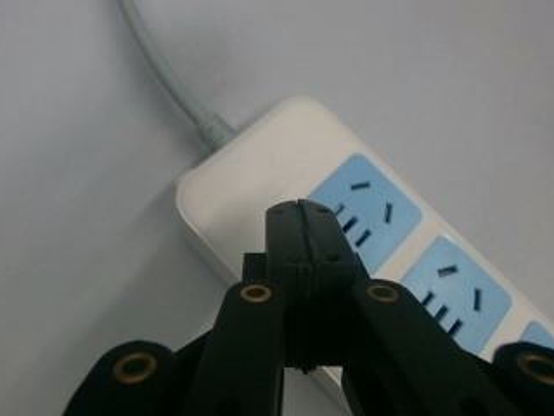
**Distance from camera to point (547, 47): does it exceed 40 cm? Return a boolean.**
False

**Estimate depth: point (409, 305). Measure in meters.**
Around 0.071 m.

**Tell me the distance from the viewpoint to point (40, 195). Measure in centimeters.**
Close to 14.0 cm.

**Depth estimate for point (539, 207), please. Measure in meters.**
The camera is 0.187 m from point (539, 207).

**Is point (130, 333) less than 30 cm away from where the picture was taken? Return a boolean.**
True

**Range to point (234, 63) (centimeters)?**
Point (234, 63) sits about 18.0 cm away.

